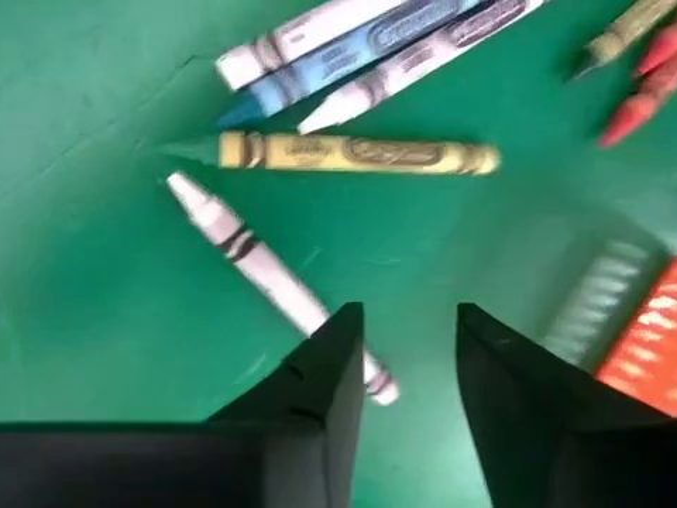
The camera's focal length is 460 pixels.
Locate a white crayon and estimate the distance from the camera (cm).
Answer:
[265, 271], 12.9 centimeters
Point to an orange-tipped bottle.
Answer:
I don't see the orange-tipped bottle anywhere in the frame.
